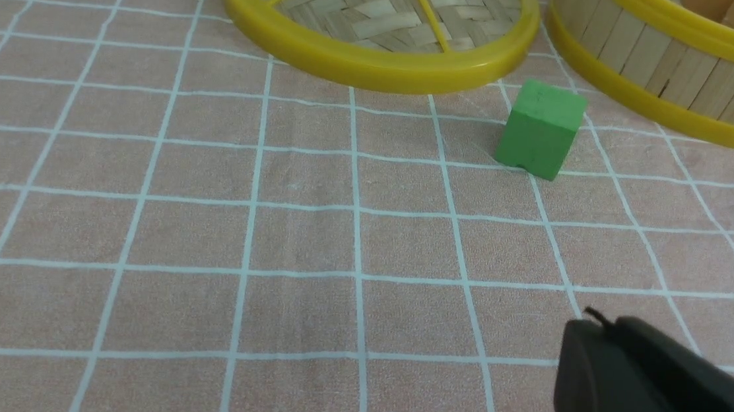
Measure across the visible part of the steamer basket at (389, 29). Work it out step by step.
Actual size ≈ 19.5 cm
Edges: (241, 30), (536, 30)
Size in pixels = 536 - 241 = 295 px
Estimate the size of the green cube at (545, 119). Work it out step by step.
Actual size ≈ 4.7 cm
Edges: (525, 169), (558, 88)
Size in pixels = sqrt((558 - 525)^2 + (169 - 88)^2) = 87 px
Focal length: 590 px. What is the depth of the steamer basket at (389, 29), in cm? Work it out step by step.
Depth = focal length * actual size / size in pixels = 590 * 19.5 / 295 = 39.0 cm
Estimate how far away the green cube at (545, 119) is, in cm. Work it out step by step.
Depth = focal length * actual size / size in pixels = 590 * 4.7 / 87 = 31.9 cm
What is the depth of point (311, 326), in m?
0.235
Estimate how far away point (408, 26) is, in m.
0.364
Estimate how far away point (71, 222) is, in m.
0.252
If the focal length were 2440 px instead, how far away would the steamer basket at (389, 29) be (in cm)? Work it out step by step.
Depth = focal length * actual size / size in pixels = 2440 * 19.5 / 295 = 161.3 cm
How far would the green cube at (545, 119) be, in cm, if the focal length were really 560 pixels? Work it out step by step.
Depth = focal length * actual size / size in pixels = 560 * 4.7 / 87 = 30.3 cm
